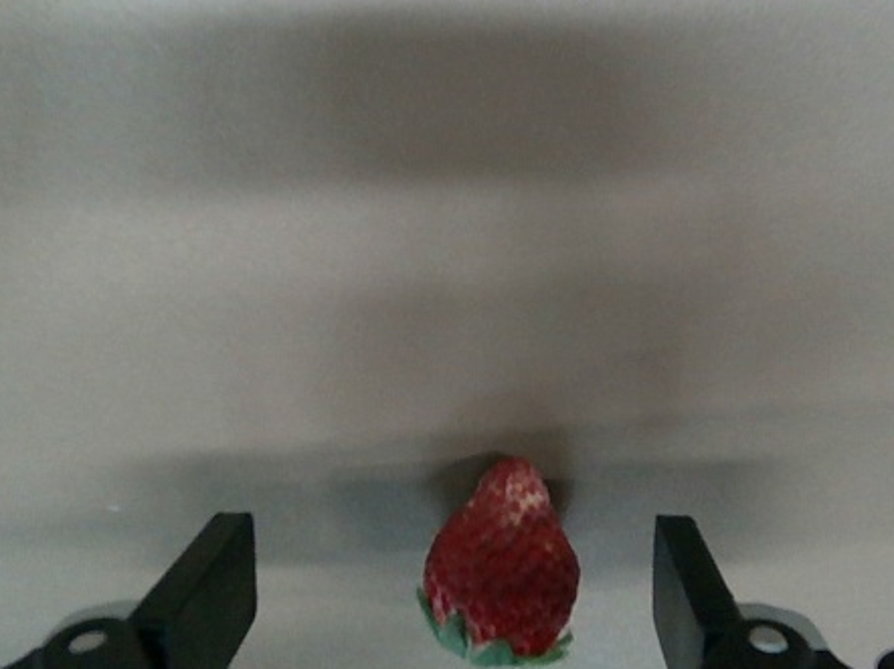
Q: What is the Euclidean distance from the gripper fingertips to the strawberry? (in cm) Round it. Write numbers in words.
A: three centimetres
